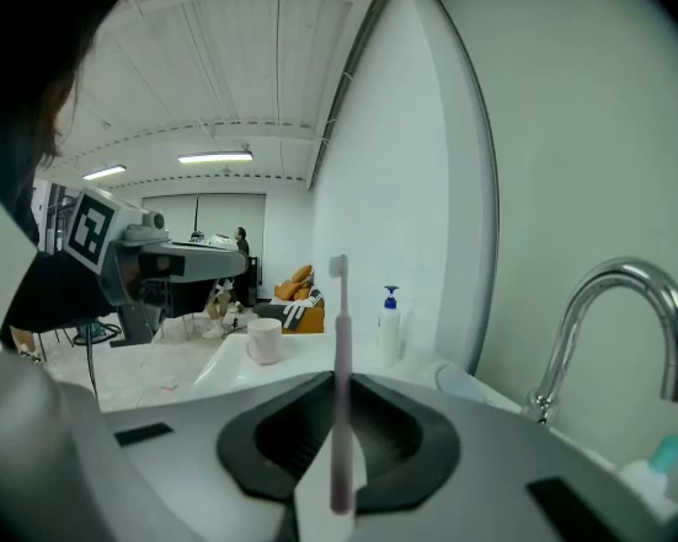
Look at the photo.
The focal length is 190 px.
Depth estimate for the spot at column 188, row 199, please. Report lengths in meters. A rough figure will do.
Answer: 3.68 m
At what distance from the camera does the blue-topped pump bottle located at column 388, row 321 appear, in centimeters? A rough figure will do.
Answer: 42 cm
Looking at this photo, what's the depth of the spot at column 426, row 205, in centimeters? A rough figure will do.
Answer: 45 cm
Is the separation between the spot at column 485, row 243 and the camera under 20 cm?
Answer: no
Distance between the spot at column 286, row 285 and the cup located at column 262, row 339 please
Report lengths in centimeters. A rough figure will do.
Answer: 278 cm
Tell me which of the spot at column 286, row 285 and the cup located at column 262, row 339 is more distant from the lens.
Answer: the spot at column 286, row 285
